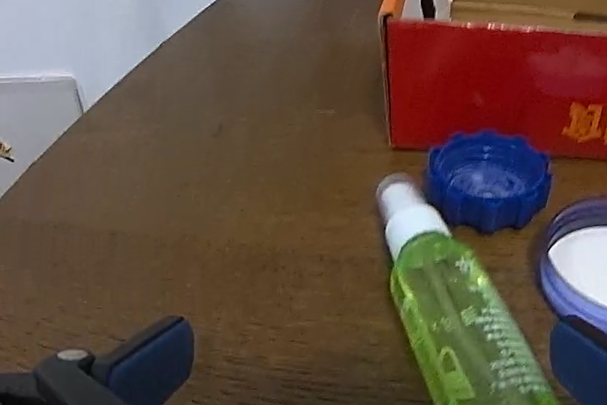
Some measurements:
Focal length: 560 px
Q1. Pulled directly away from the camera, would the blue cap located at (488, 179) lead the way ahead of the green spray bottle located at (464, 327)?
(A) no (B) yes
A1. B

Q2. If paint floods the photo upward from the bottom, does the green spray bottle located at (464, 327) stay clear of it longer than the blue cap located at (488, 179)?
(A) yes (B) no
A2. B

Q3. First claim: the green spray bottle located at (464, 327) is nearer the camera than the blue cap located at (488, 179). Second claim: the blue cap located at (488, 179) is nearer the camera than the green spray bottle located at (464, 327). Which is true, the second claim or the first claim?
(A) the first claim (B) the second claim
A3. A

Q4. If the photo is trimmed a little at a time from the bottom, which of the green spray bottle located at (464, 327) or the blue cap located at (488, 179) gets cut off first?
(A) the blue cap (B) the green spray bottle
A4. B

